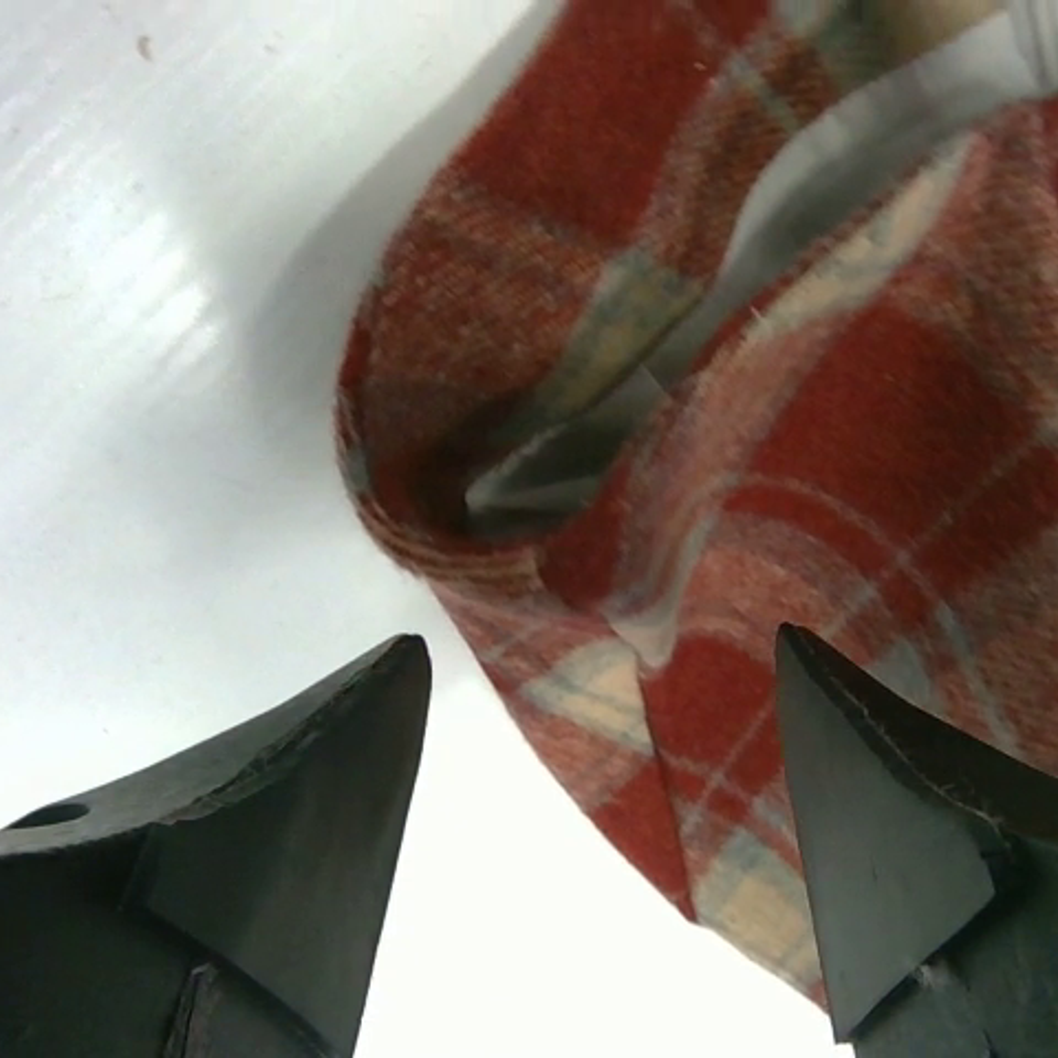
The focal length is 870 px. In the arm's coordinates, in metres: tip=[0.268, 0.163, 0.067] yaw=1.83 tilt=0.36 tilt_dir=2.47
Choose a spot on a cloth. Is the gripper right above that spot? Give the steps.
Cloth: at (1006, 450)
Going straight down, the gripper lands at: (543, 502)
Error right in the image ≈ 0.056 m
Error up in the image ≈ 0.040 m
Image right, in the arm's axes = (cos(yaw), sin(yaw)) = (cos(1.83), sin(1.83)) = (-0.256, 0.967)
Image up, in the arm's axes = (-sin(yaw), cos(yaw)) = (-0.967, -0.256)
Move = error right × image right + error up × image up = 0.056 × (-0.256, 0.967) + 0.040 × (-0.967, -0.256) = (-0.053, 0.044) m
New position = tip + move = (0.268, 0.163) + (-0.053, 0.044) = (0.215, 0.207) m
Length of the move = √((-0.053)² + 0.044²) = 0.069 m
Lined up (within 0.02 m)? 0.069 ≥ 0.02, so no
